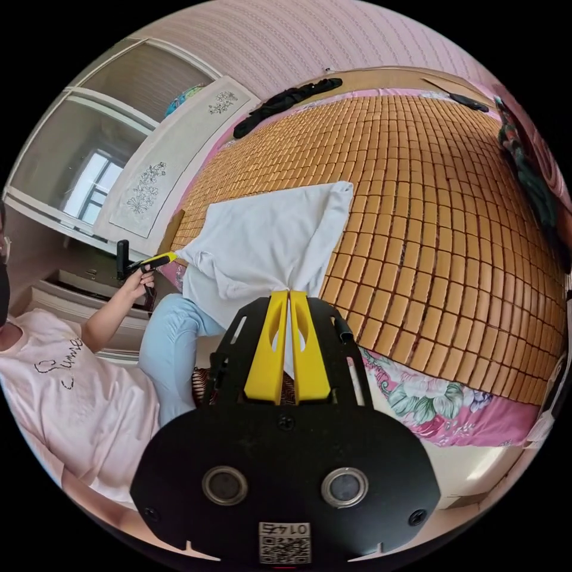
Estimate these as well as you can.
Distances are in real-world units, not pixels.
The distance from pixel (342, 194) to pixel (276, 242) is 0.172 m.
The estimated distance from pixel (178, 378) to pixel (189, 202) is 1.049 m.
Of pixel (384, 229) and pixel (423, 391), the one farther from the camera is pixel (384, 229).
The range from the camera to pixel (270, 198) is 0.402 m.
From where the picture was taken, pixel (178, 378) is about 0.415 m away.
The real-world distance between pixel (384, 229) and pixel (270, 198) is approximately 0.297 m.
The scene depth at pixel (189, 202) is 0.915 m.
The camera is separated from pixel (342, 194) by 0.293 m.
